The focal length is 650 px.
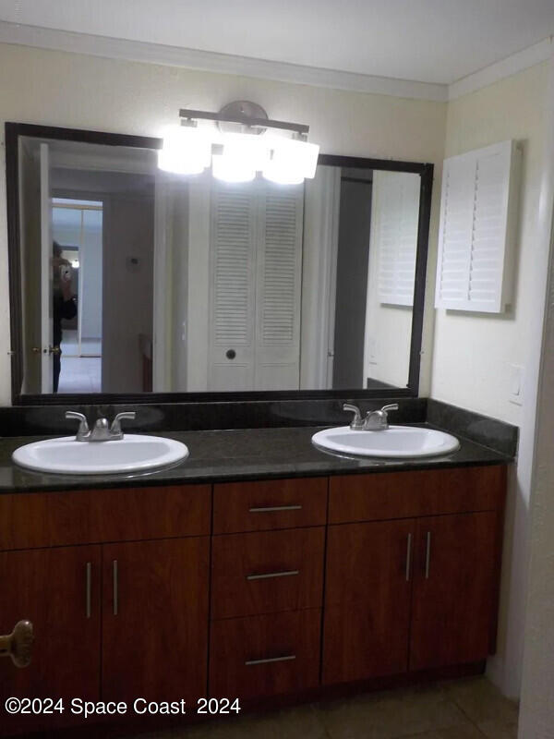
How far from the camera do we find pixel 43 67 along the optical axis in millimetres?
2092

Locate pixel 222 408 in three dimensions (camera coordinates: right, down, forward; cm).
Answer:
(-20, 14, 239)

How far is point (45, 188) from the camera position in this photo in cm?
215

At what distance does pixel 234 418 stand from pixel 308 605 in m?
0.72

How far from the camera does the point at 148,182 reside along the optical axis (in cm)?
224

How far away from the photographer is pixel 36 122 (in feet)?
6.92

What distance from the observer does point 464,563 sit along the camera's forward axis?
7.14 feet

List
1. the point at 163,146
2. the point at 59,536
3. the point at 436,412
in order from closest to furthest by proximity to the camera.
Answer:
1. the point at 59,536
2. the point at 163,146
3. the point at 436,412

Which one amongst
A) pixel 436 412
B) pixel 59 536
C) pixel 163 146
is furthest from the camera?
pixel 436 412

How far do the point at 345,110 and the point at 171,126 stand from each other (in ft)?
2.17

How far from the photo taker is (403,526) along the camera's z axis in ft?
6.86

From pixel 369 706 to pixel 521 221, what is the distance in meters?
1.68

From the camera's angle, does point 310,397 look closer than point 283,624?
No

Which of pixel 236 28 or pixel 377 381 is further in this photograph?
pixel 377 381

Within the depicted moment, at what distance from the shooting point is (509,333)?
2221 millimetres

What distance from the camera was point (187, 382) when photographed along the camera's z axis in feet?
7.76

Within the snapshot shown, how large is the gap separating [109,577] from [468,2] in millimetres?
1878

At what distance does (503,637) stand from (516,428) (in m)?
0.73

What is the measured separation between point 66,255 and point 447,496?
4.96ft

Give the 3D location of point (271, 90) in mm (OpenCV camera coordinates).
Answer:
(-18, -1005, 2326)

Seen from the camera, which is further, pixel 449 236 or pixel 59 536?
pixel 449 236

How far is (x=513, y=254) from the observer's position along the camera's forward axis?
217 cm

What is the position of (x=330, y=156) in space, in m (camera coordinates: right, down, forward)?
(0.20, -0.79, 2.41)
